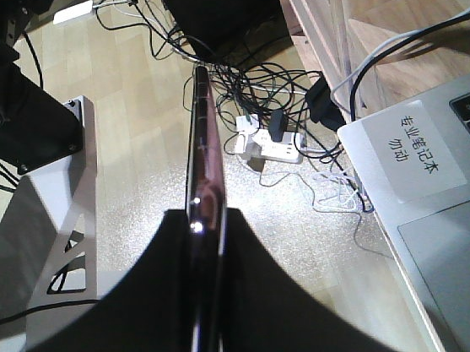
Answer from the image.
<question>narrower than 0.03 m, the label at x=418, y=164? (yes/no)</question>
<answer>No.</answer>
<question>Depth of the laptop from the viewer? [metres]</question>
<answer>I'd say 0.339 m.</answer>
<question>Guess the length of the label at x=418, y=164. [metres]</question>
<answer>It comes to about 0.079 m.</answer>
